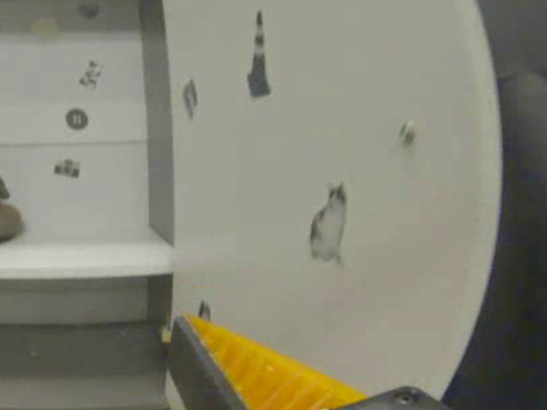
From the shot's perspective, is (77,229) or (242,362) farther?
(77,229)

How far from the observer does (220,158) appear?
35.4cm

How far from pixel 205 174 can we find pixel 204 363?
0.278 m

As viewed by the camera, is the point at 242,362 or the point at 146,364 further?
the point at 146,364

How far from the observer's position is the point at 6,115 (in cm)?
57.0

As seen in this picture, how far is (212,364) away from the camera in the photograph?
123 mm

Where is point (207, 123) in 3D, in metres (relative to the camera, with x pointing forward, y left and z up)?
(0.373, 0.057, 0.081)

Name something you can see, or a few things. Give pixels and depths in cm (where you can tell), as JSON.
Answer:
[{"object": "cabinet", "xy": [22, 135], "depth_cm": 58.6}, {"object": "door", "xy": [326, 68]}, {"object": "white shelf", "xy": [42, 258], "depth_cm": 46.1}]

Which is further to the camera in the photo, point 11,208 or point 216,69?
point 11,208

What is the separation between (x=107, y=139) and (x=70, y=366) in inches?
16.08

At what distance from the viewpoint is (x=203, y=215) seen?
39.7 cm

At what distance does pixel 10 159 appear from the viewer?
1.906 feet

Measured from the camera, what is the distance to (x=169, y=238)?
0.590 metres

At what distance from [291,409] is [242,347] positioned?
3.7cm

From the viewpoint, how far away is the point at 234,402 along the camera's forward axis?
102 mm

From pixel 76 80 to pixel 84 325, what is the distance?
477 mm

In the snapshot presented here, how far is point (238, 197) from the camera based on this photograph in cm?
32.9

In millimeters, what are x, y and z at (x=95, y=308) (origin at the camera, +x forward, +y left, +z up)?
(680, 286, -208)
